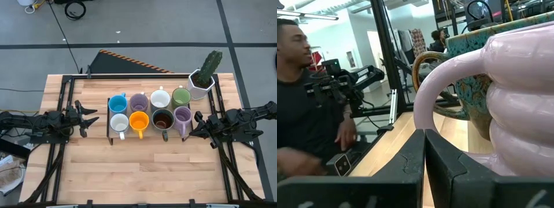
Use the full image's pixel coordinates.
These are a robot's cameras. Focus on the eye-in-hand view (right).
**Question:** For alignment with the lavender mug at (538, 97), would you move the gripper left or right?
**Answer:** Going by the photo, right.

